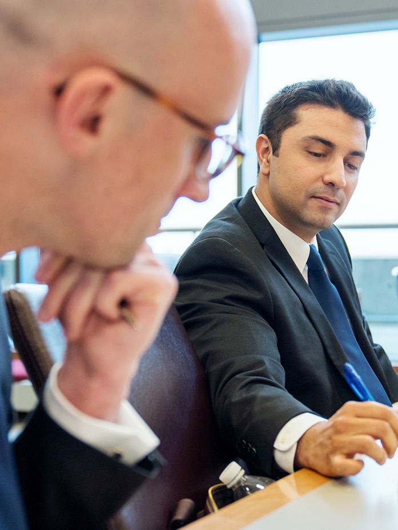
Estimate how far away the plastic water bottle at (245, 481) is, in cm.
118.7
